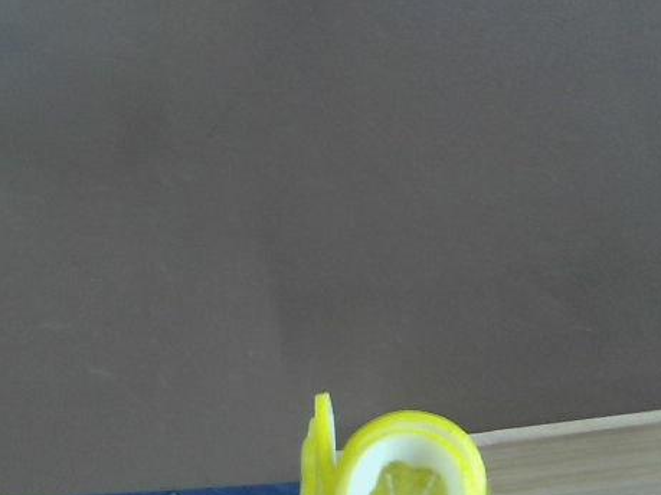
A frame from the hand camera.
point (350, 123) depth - 30 centimeters.
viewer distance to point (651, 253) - 27 centimeters.
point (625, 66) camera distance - 27 centimeters.
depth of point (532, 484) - 25 centimeters.
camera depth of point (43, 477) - 31 centimeters.
